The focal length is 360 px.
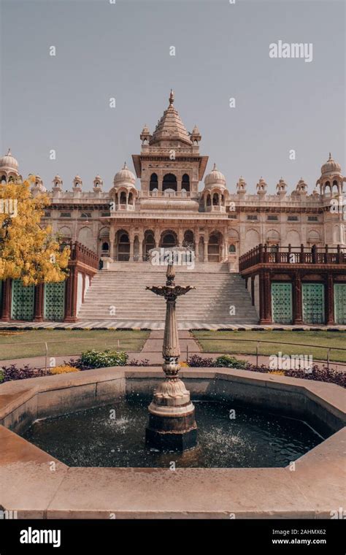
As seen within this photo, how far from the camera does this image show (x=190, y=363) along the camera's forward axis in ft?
32.2

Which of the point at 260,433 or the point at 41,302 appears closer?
the point at 260,433

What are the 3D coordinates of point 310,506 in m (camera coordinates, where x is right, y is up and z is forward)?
(1.16, -1.93, 2.99)

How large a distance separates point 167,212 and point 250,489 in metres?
41.5

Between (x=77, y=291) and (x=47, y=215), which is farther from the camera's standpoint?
(x=47, y=215)

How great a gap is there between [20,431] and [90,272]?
73.0 feet

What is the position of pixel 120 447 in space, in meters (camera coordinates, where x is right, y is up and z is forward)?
(-0.83, -2.65, 5.56)

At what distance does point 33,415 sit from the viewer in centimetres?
655

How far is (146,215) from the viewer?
42312 mm

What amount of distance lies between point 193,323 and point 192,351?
10.5 metres

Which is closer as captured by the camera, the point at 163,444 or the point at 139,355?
the point at 163,444

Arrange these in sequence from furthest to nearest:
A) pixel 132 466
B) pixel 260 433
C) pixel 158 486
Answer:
pixel 260 433 → pixel 132 466 → pixel 158 486

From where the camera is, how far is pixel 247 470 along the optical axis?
143 inches

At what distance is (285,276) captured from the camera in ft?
78.7

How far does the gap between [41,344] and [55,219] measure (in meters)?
38.1

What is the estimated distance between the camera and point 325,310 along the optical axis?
77.5ft

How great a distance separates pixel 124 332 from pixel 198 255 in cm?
2524

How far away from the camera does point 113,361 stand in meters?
9.52

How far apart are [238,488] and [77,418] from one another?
4438mm

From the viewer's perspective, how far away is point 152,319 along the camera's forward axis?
77.0 ft

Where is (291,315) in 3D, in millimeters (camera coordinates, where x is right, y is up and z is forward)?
(7938, -2564, 23781)

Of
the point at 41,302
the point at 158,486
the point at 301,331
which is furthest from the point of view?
the point at 41,302

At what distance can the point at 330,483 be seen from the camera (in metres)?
3.40
